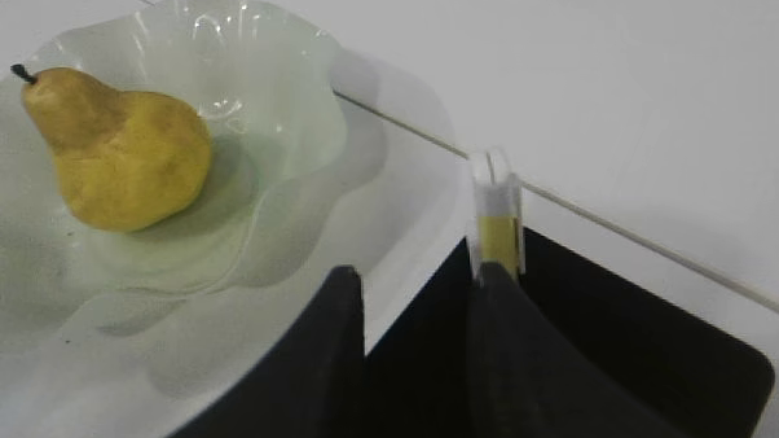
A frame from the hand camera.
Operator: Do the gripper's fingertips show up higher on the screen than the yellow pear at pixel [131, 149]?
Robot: no
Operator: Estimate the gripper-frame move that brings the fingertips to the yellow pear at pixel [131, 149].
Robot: left 12.3 cm; down 4.6 cm; forward 16.7 cm
